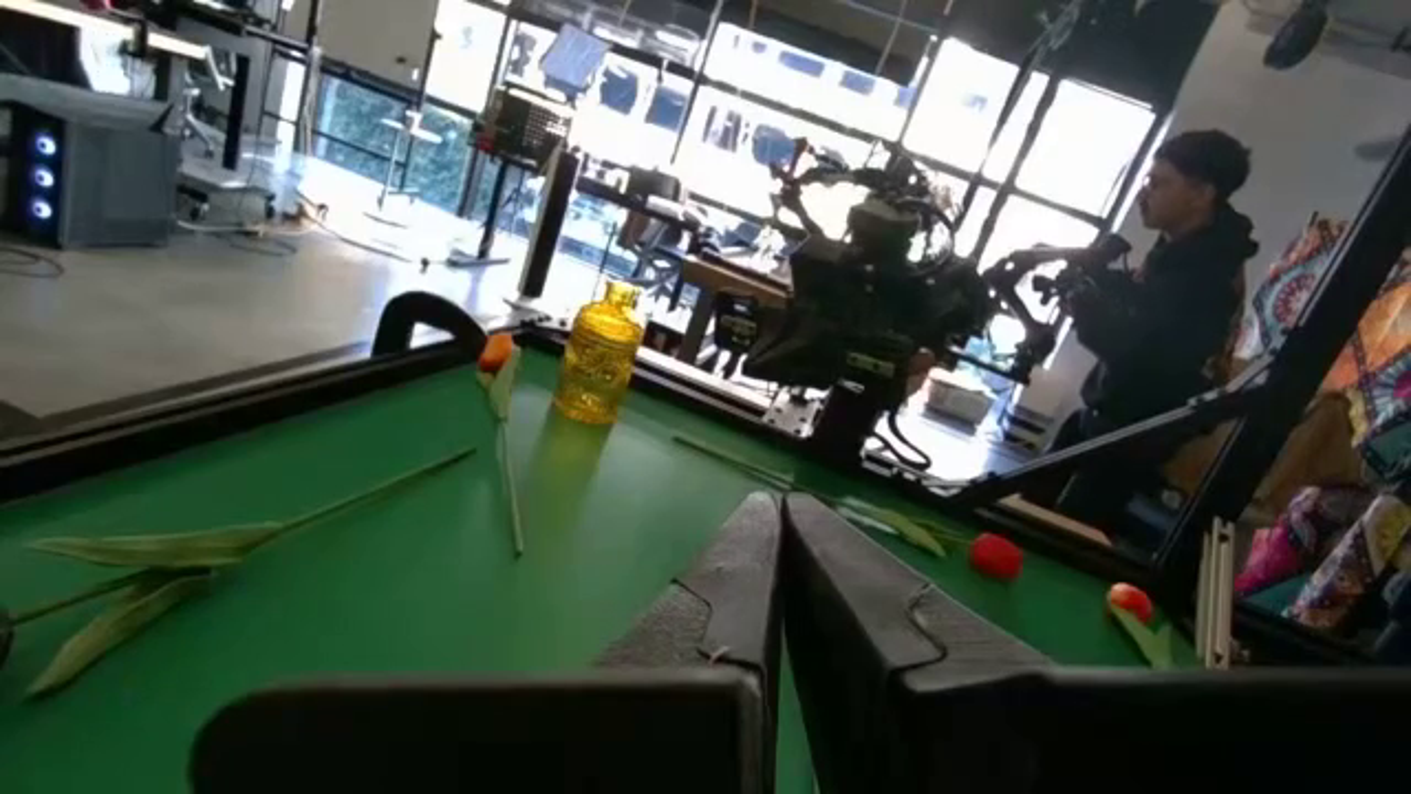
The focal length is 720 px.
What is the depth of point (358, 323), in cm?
308.6
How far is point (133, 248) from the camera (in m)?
3.001
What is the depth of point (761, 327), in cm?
60.7
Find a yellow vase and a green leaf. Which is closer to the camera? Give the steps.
Yellow vase: pixel (605, 340), depth ≈ 63.1 cm
Green leaf: pixel (159, 594), depth ≈ 29.3 cm
Depths: 29.3 < 63.1
Closer: green leaf
